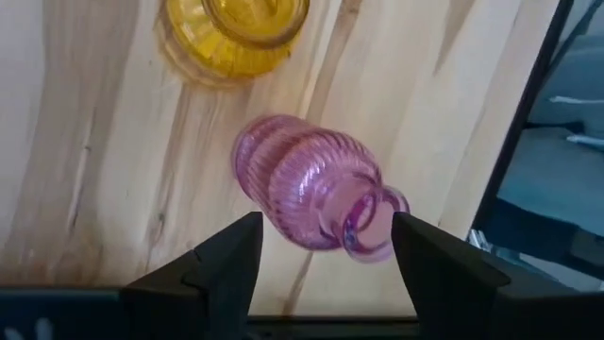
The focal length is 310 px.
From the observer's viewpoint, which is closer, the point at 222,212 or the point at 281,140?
the point at 281,140

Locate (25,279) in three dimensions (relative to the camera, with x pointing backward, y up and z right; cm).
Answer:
(-18.1, -6.3, -16.6)

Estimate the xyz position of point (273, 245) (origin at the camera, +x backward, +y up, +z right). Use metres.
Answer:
(-0.245, -0.058, -0.024)

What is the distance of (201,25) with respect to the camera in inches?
4.09

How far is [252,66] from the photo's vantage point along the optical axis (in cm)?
10.9

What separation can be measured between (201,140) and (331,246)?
0.120 metres

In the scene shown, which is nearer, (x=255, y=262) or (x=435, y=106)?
(x=255, y=262)

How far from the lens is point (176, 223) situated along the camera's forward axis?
0.688 ft

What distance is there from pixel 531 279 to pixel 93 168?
0.694 ft

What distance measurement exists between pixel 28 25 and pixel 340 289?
0.285 metres

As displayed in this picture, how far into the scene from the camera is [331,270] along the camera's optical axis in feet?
0.903

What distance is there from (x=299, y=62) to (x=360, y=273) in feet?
0.644

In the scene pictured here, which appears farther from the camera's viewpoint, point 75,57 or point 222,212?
point 222,212

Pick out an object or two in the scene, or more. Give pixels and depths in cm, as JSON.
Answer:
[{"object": "pink vase", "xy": [316, 193], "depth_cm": 13.0}, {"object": "amber vase", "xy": [234, 34], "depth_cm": 9.6}]

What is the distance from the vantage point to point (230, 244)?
7.8 cm

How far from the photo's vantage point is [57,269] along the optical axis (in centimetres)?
18.6

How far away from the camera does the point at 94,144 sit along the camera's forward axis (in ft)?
0.588

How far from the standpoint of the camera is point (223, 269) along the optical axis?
0.219 ft
